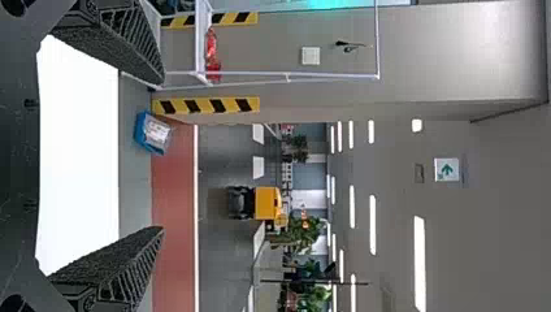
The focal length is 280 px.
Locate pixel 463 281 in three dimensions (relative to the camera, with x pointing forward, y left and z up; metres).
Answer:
(2.818, -1.898, -1.282)

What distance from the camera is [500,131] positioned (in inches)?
89.22

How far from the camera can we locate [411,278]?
4135 mm

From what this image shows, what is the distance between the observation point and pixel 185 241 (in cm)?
278.4

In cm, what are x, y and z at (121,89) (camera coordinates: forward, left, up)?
(171.6, 94.6, 40.4)

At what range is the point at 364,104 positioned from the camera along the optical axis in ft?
6.46

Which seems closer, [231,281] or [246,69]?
[246,69]

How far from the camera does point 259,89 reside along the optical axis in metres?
2.00

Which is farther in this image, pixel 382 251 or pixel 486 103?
pixel 382 251

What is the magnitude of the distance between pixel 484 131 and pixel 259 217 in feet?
11.08

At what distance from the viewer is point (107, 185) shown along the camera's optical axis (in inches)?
15.70

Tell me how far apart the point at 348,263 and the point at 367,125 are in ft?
15.77

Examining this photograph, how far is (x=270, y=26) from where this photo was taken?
6.616 feet

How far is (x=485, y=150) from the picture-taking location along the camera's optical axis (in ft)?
8.07

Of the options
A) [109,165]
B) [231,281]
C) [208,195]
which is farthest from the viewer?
[231,281]

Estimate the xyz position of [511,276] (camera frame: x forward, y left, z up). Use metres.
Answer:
(2.181, -1.844, -0.951)

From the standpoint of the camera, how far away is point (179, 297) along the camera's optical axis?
2652 millimetres

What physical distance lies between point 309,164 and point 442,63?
10.46 m

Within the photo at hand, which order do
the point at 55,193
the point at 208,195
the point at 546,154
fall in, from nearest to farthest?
the point at 55,193, the point at 546,154, the point at 208,195

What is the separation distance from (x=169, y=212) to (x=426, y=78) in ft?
7.45

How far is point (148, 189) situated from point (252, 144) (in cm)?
467.1

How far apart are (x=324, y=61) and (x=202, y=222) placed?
2.23 meters

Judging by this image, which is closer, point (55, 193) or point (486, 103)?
point (55, 193)
